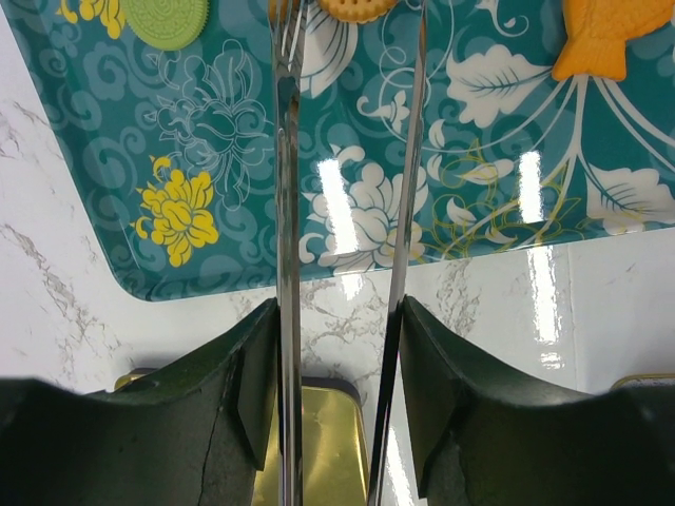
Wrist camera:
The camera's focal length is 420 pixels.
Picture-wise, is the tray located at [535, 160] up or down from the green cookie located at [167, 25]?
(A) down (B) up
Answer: A
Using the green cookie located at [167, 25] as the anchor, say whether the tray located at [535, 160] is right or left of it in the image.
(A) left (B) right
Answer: B
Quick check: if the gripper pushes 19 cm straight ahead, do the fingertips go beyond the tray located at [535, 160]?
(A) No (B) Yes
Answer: B
